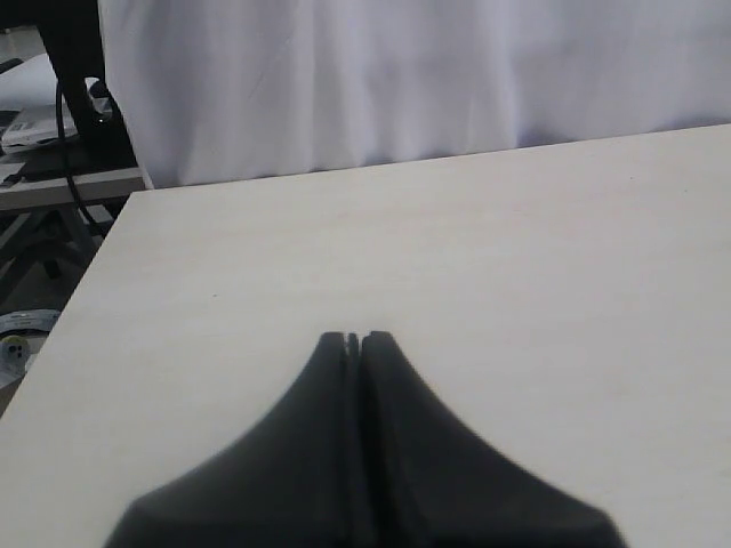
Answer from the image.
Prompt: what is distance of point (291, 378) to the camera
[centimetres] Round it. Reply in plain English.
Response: Point (291, 378) sits about 40 centimetres away.

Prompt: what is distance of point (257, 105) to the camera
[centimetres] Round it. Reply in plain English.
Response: Point (257, 105) sits about 65 centimetres away.

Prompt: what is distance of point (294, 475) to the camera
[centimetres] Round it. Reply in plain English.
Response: Point (294, 475) sits about 6 centimetres away.

